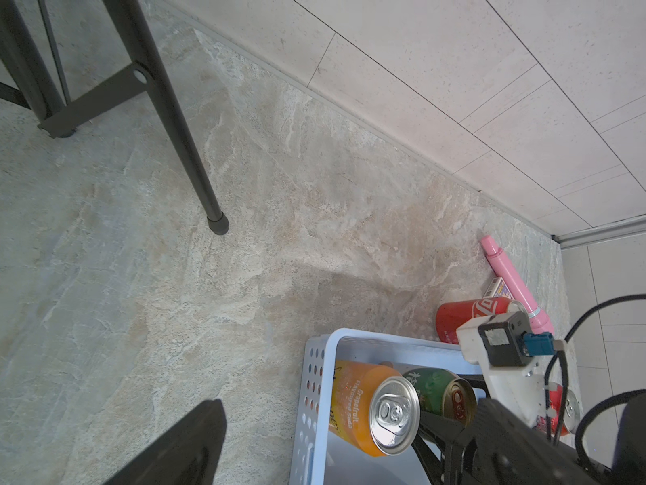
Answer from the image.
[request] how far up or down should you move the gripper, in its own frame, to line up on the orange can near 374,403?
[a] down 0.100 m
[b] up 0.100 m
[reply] a
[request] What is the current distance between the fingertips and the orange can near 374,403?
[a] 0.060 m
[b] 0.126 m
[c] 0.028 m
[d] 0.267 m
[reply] b
